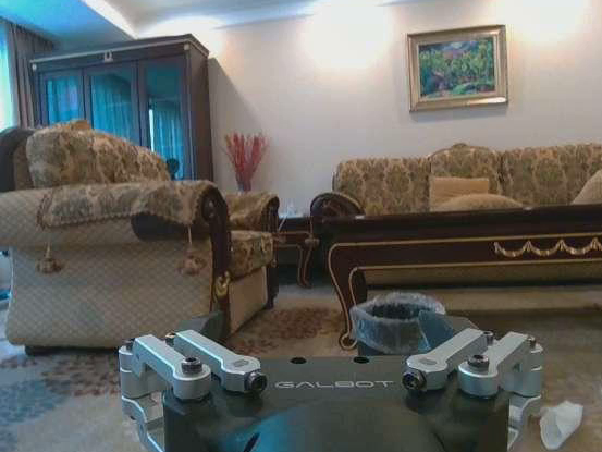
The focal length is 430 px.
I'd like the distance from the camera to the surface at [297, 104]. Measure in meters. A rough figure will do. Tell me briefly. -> About 3.9 m.
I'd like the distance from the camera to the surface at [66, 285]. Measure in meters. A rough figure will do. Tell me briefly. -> About 1.7 m.
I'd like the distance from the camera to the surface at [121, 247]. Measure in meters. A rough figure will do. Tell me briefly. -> About 1.7 m.
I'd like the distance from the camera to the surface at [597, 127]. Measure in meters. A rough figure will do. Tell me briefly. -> About 3.5 m.
